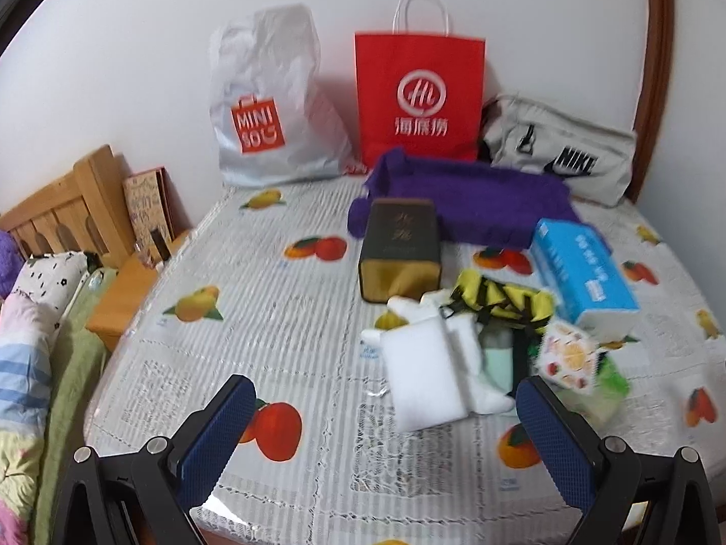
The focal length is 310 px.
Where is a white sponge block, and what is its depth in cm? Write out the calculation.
Position in the image: (421, 372)
Edge pixels: (389, 384), (454, 366)
Span in pixels = sqrt((454 - 389)**2 + (384 - 366)**2) = 67 px
Actual span ~ 5.0 cm
Distance = focal length * actual span / span in pixels = 310 * 5.0 / 67 = 23.1 cm
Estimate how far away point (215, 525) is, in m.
0.164
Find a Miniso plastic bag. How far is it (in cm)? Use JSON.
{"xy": [277, 129], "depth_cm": 43.3}
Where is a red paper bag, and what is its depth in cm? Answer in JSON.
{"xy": [418, 84], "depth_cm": 45.7}
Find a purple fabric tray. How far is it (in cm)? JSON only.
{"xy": [486, 205], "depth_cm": 48.0}
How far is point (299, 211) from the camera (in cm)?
46.8
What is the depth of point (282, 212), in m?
0.465
